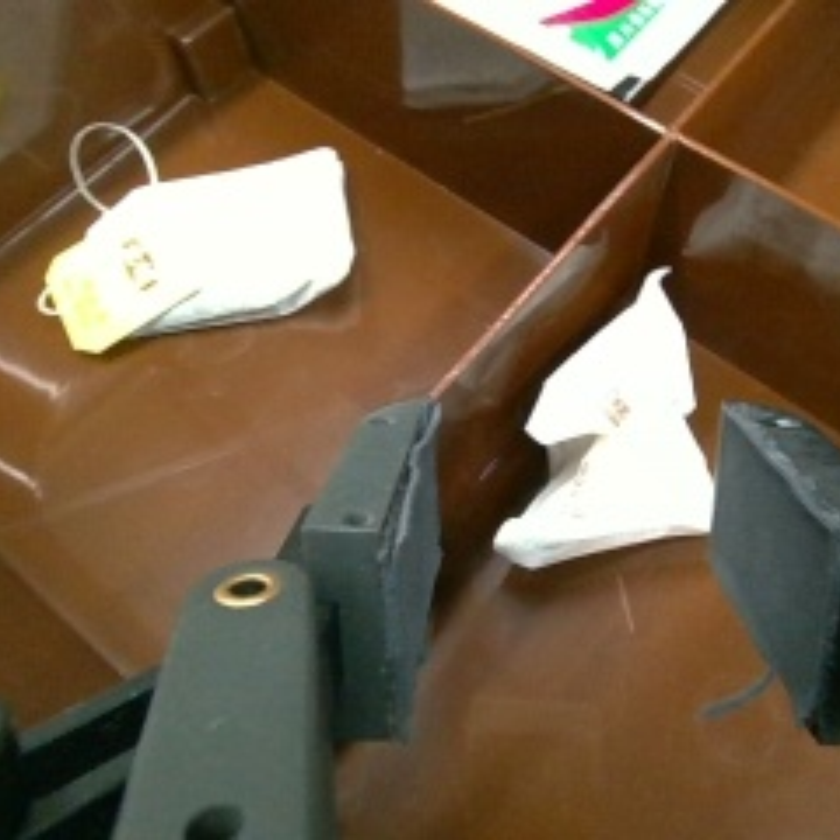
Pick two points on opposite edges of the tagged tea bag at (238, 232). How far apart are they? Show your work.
Physical size ≈ 6.5 cm
Opposite edges: (50, 270), (345, 212)
Size in pixels = √((345 - 50)² + (270 - 212)²) = 301 px
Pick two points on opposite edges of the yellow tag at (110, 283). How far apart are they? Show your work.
Physical size ≈ 2.3 cm
Opposite edges: (61, 315), (153, 257)
Size in pixels = √((153 - 61)² + (315 - 257)²) = 109 px
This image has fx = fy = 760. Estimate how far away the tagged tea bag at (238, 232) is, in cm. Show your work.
Depth = focal length × physical size / size in pixels = 760 × 6.5 / 301 = 16.4 cm
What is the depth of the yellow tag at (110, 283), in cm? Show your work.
Depth = focal length × physical size / size in pixels = 760 × 2.3 / 109 = 16.0 cm
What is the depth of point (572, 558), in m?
0.145
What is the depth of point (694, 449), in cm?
14.4
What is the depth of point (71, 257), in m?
0.165
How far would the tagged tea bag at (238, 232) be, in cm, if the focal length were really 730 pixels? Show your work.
Depth = focal length × physical size / size in pixels = 730 × 6.5 / 301 = 15.8 cm
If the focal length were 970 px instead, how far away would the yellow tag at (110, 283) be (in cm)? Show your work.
Depth = focal length × physical size / size in pixels = 970 × 2.3 / 109 = 20.5 cm
